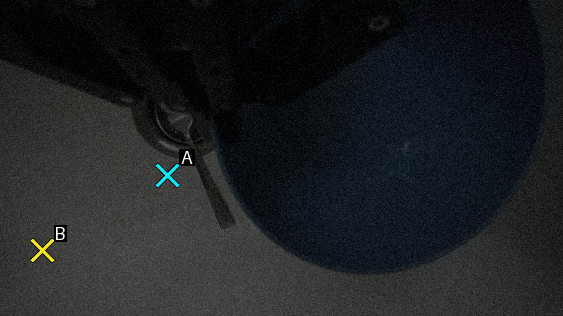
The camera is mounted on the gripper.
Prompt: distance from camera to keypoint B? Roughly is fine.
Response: 0.41 metres

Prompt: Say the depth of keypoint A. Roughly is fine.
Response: 0.39 metres

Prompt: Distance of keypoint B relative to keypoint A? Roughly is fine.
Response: 0.19 metres

